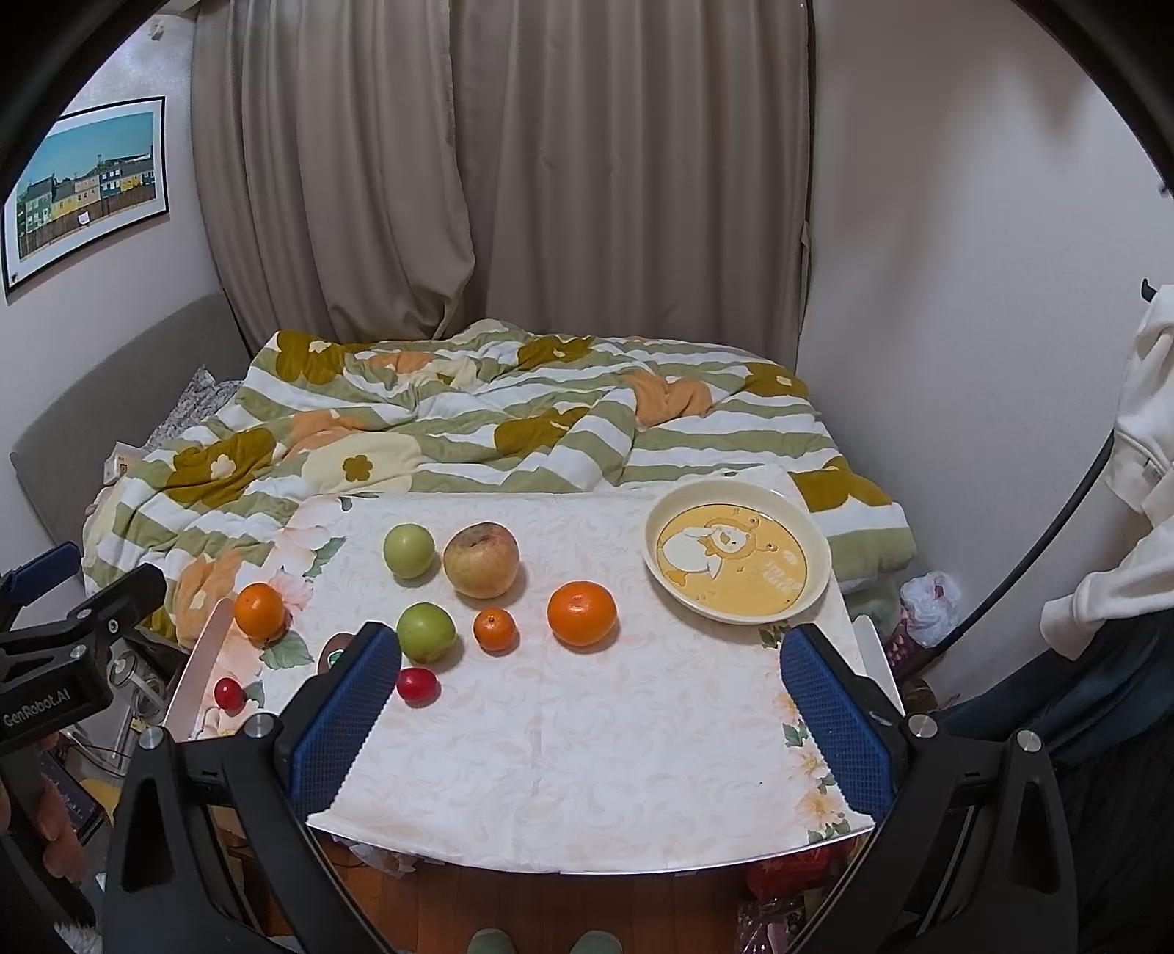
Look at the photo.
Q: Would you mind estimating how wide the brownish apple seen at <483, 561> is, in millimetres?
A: about 70 mm
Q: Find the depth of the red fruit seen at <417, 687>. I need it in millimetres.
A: about 327 mm
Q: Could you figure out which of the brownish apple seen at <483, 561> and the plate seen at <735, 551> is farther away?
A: the plate
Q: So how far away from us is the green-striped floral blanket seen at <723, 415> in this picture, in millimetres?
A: about 1025 mm
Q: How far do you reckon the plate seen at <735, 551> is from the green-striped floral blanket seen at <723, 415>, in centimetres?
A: about 64.5 cm
